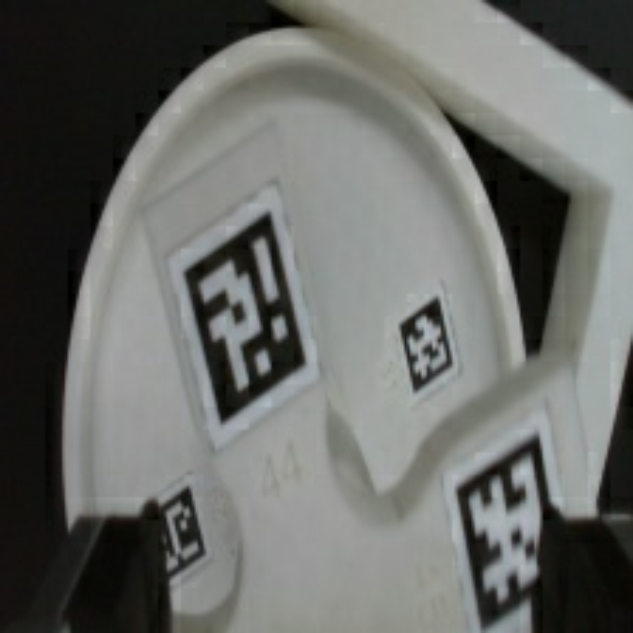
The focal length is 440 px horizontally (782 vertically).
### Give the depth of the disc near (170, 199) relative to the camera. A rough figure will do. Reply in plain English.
Measured from the camera, the disc near (170, 199) is 9 cm away.

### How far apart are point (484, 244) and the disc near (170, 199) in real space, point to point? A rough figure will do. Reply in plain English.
The segment joining point (484, 244) and the disc near (170, 199) has a length of 14 cm.

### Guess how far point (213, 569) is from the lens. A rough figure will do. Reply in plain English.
The range from the camera to point (213, 569) is 20 cm.

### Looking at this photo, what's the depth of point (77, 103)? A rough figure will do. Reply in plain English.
Relative to the camera, point (77, 103) sits at a depth of 19 cm.

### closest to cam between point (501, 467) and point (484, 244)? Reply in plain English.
Of point (501, 467) and point (484, 244), the camera is closer to point (501, 467).

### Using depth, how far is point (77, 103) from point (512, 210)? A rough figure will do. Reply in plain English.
Taking depth into account, point (77, 103) and point (512, 210) are 20 cm apart.

